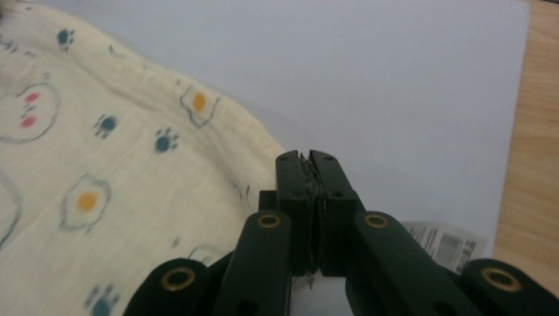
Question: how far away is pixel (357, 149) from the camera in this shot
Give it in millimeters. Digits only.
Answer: 162

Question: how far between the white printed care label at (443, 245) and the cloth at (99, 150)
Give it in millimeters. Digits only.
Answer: 185

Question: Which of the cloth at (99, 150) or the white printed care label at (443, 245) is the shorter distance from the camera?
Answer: white printed care label

